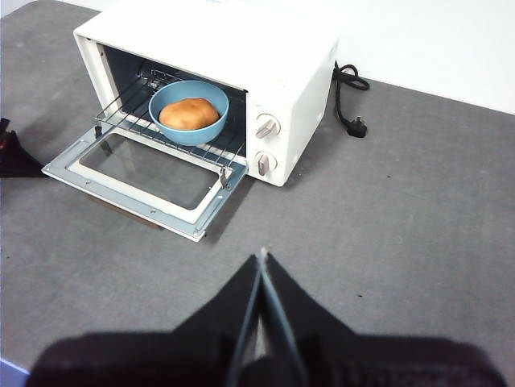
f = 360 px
Query: What's the physical length of the orange-brown potato?
[a] 8.8 cm
[b] 1.2 cm
[c] 2.3 cm
[d] 4.5 cm
Result: [a] 8.8 cm
Query: I want to know how far the table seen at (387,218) is from the camera.
[a] 40.2 cm
[b] 136.6 cm
[c] 60.4 cm
[d] 90.8 cm
Result: [c] 60.4 cm
Query: What depth does the camera see the cream-white oven at?
[a] 50.6 cm
[b] 34.2 cm
[c] 23.1 cm
[d] 74.9 cm
Result: [a] 50.6 cm
Query: How far is it from the table over to the orange-brown potato seen at (189,114)?
[a] 231.1 cm
[b] 35.9 cm
[c] 124.2 cm
[d] 66.8 cm
Result: [b] 35.9 cm
